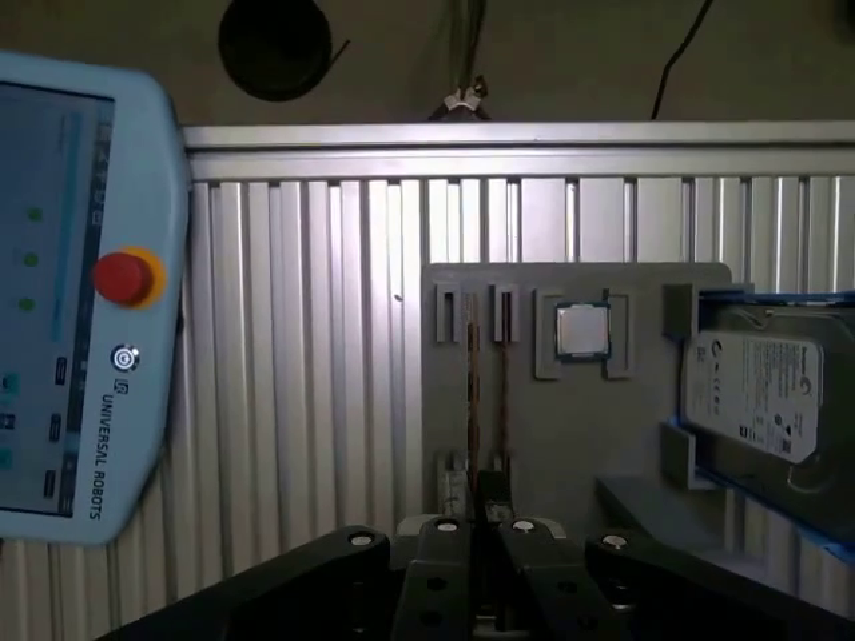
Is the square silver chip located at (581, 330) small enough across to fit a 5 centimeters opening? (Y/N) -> Y
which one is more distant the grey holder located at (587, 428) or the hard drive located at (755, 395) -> My answer is the grey holder.
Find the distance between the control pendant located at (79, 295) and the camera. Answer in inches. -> It's about 12.6 inches away.
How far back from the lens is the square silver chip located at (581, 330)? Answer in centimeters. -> Around 33.8 centimeters.
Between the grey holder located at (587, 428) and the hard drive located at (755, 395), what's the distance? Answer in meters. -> They're about 0.108 meters apart.
